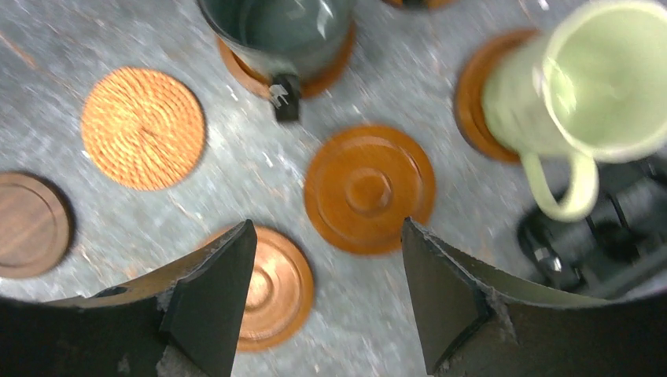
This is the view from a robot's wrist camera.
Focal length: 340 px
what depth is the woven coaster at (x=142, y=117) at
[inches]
Roughly 10.8 inches.

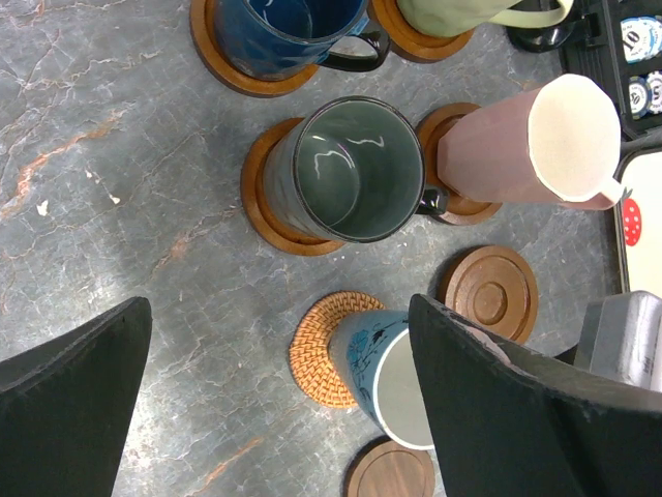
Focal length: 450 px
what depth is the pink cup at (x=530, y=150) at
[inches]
Roughly 11.0 inches.

